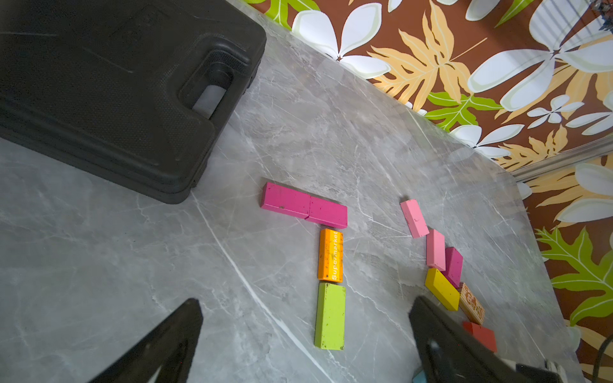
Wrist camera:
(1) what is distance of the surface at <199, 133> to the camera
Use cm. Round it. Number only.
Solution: 19
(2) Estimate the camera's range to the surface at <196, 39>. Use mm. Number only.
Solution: 220
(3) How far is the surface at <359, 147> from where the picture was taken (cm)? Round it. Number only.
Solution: 38
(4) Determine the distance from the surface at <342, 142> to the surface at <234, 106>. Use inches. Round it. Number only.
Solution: 7
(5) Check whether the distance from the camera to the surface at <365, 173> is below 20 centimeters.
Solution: No
